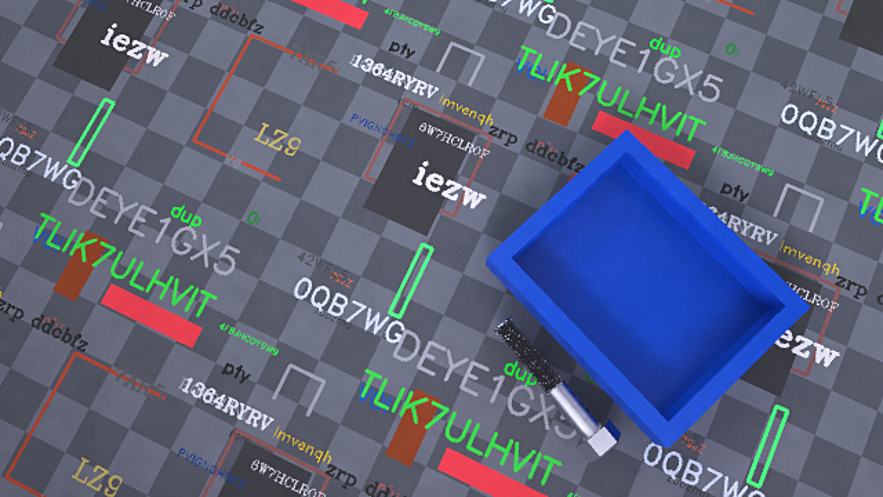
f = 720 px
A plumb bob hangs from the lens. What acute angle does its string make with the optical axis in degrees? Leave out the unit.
11
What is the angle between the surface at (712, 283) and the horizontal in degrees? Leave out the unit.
0
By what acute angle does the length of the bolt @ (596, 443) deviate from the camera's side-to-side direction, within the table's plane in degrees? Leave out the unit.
51
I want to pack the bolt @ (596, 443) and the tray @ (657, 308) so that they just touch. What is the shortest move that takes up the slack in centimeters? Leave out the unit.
0.8
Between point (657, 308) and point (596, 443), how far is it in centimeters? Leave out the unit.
6.5
